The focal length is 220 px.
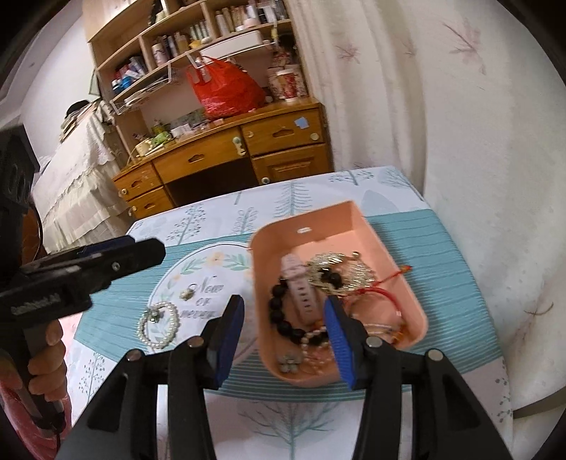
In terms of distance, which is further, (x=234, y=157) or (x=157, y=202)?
(x=157, y=202)

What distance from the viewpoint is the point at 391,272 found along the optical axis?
178 millimetres

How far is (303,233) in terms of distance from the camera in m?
0.264

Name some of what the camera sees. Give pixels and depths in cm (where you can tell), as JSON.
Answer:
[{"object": "curtain", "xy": [425, 106]}, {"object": "wooden desk", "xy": [248, 149], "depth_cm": 87.5}, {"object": "red bag", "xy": [226, 88], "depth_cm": 78.1}, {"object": "covered bed", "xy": [71, 170]}, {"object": "pearl bracelet", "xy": [159, 324]}, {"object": "black bead bracelet", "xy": [279, 315]}]

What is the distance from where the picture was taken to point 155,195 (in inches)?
40.12

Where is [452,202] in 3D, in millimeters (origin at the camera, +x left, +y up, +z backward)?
(-214, 52, -210)

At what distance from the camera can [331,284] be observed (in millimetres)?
208

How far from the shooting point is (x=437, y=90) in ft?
0.483

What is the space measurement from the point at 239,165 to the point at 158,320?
939mm

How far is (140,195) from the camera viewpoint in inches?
39.79

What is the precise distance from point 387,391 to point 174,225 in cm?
45.4

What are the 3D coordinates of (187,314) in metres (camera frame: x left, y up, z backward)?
(0.122, -0.089, -0.245)

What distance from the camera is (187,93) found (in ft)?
3.530

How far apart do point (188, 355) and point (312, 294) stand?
12.0 cm

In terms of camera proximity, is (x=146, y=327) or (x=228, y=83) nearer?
(x=146, y=327)

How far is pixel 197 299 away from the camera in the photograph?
10.18 inches

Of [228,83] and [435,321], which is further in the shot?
[228,83]

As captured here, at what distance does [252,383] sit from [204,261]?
19.3cm
